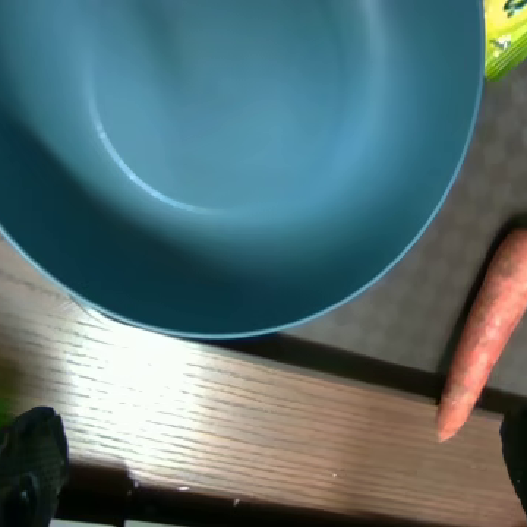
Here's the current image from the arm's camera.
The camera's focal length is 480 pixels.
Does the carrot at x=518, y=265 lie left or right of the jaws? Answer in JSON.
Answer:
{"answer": "right"}
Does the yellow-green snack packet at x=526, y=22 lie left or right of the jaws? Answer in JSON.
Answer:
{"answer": "right"}
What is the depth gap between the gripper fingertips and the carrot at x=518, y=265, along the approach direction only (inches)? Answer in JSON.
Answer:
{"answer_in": 6.4}
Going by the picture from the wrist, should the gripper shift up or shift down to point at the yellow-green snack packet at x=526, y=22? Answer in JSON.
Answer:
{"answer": "up"}
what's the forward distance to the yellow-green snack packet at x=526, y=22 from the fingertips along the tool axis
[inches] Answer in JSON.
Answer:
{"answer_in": 6.2}
